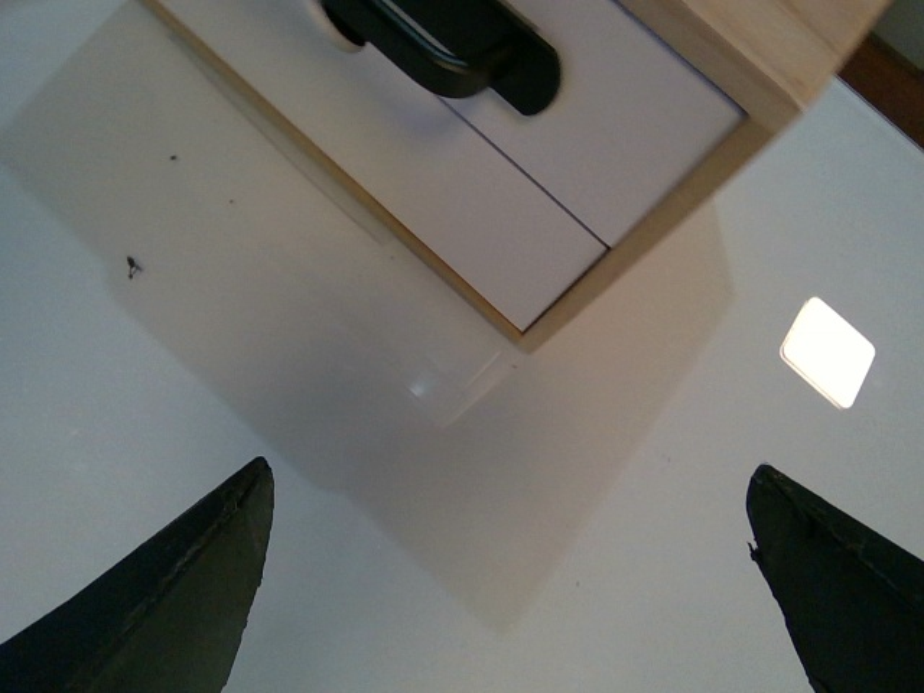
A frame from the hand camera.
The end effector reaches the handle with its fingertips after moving 0.010 meters left, 0.063 meters up and 0.140 meters forward.
